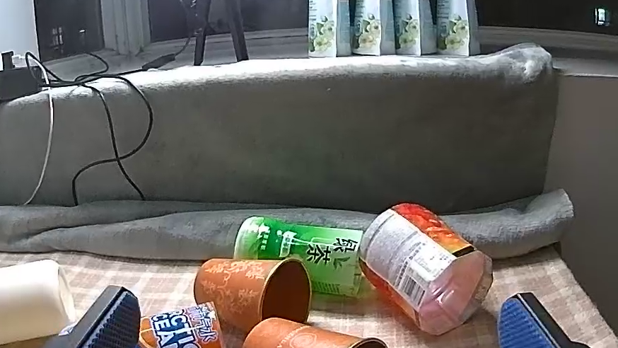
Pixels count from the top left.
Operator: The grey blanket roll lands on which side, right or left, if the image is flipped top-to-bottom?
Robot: Left.
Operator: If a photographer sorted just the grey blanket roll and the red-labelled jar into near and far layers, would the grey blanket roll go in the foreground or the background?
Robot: The background.
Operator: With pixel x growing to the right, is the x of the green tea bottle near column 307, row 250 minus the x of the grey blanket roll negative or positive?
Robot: Positive.
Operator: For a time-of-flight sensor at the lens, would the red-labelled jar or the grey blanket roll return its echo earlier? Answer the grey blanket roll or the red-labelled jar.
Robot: The red-labelled jar.
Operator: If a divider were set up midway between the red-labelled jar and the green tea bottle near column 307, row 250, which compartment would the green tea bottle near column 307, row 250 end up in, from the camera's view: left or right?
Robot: Left.
